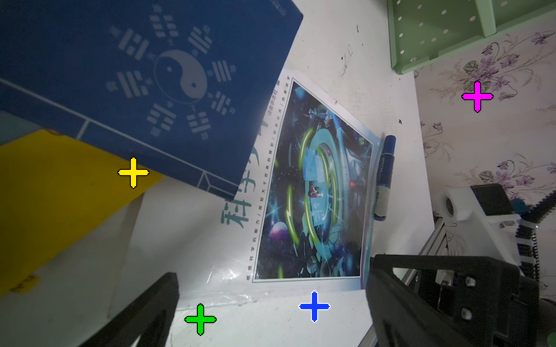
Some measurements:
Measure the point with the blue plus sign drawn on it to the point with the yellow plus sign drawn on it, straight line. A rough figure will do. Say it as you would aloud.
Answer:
One hundred ninety-two millimetres.
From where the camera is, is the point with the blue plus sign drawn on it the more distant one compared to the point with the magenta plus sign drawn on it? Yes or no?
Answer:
No.
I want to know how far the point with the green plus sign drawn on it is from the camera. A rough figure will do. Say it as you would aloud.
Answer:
One hundred twenty-five millimetres.
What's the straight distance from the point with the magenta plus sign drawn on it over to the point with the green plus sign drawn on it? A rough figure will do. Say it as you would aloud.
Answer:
Six hundred forty-two millimetres.
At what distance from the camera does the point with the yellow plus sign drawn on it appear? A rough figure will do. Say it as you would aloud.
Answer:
Ninety-seven millimetres.
